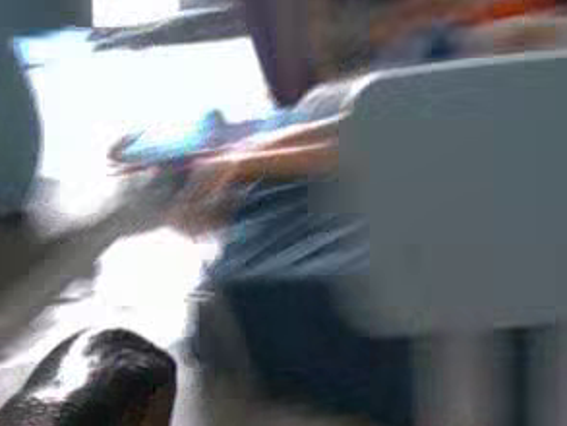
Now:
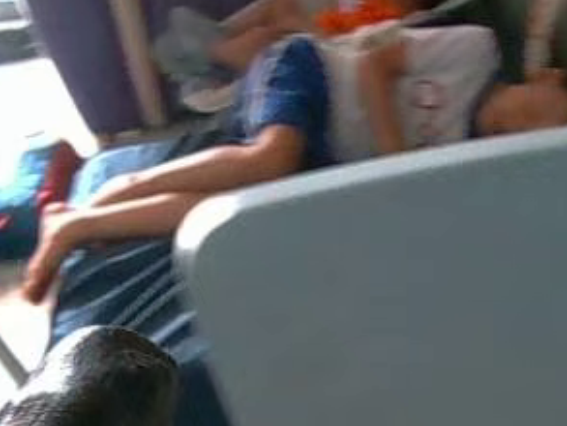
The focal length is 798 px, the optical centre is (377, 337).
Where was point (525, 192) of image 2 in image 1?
out of view
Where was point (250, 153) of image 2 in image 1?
hidden
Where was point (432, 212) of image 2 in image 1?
[505, 94]
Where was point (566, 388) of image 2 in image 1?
out of view
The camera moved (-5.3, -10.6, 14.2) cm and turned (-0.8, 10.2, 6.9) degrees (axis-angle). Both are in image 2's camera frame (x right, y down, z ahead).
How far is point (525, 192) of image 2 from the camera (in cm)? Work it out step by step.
Same point in image 1: out of view, so can't triangulate
Estimated depth ≈ 36.5 cm
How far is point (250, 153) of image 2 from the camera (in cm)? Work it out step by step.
Same point in image 1: hidden, so can't triangulate
Estimated depth ≈ 103.7 cm
